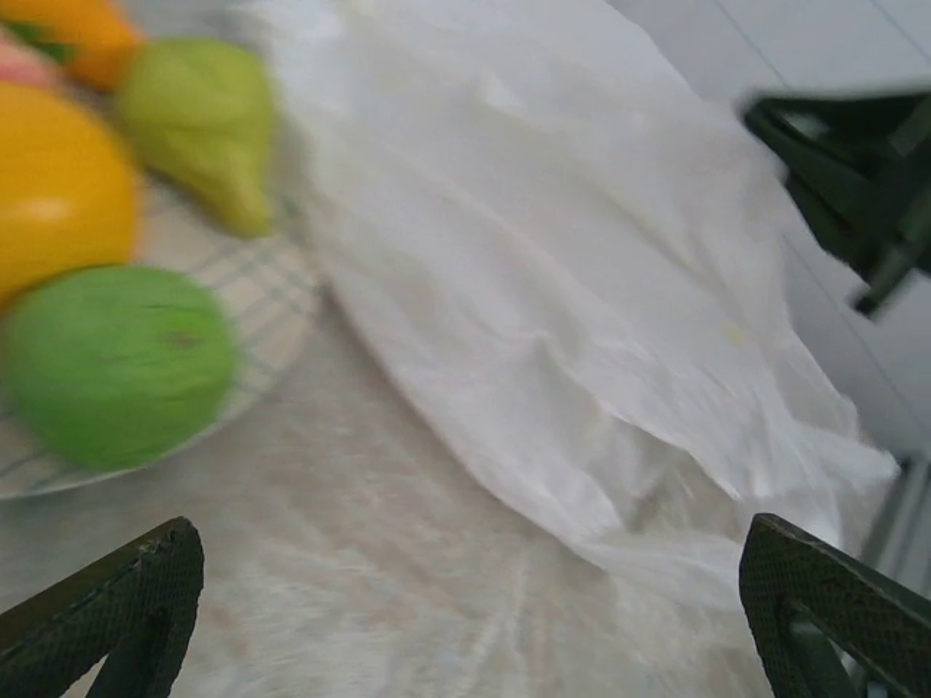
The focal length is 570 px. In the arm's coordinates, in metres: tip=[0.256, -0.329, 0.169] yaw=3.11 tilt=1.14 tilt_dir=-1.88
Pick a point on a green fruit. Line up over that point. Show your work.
Green fruit: pixel (117, 364)
Where the gripper would land: (253, 646)
Error right in the picture: about -0.068 m
Error up in the picture: about 0.064 m
Picture right, in the arm's axes = (cos(yaw), sin(yaw)) = (cos(3.11), sin(3.11)) = (-1.000, 0.032)
Picture up, in the arm's axes = (-sin(yaw), cos(yaw)) = (-0.032, -1.000)
Move = error right * picture right + error up * picture up = -0.068 * (-1.000, 0.032) + 0.064 * (-0.032, -1.000) = (0.066, -0.066) m
Goal = tip + move = (0.256, -0.329) + (0.066, -0.066) = (0.322, -0.395) m
Distance to move = sqrt(0.066^2 + (-0.066)^2) = 0.093 m
Lined up already (within 0.02 m)? 0.093 >= 0.02, so no
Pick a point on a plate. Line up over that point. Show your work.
Plate: pixel (277, 313)
Where the gripper would land: (253, 646)
Error right in the picture: about -0.019 m (measured parallel to the ground, though from here the point appears right of the landing spot)
Error up in the picture: about 0.142 m
Picture right, in the arm's axes = (cos(yaw), sin(yaw)) = (cos(3.11), sin(3.11)) = (-1.000, 0.032)
Picture up, in the arm's axes = (-sin(yaw), cos(yaw)) = (-0.032, -1.000)
Move = error right * picture right + error up * picture up = -0.019 * (-1.000, 0.032) + 0.142 * (-0.032, -1.000) = (0.014, -0.143) m
Goal = tip + move = (0.256, -0.329) + (0.014, -0.143) = (0.270, -0.472) m
Distance to move = sqrt(0.014^2 + (-0.143)^2) = 0.144 m
Lined up already (within 0.02 m)? 0.144 >= 0.02, so no
